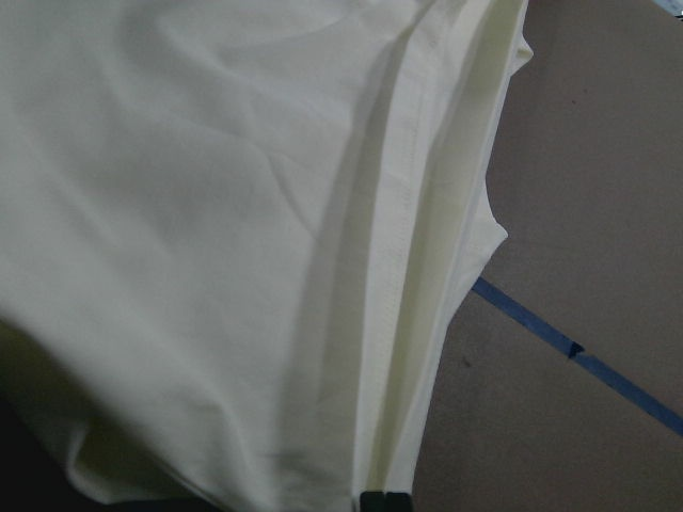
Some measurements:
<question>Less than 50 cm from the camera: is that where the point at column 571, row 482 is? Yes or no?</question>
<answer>yes</answer>
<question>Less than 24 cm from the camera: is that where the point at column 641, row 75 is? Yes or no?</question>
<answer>no</answer>
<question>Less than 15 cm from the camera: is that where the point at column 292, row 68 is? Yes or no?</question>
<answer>no</answer>
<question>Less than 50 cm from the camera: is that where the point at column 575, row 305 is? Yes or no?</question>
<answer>yes</answer>
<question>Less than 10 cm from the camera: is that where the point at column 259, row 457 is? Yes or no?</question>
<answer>no</answer>
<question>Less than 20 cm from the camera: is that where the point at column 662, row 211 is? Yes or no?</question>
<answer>no</answer>
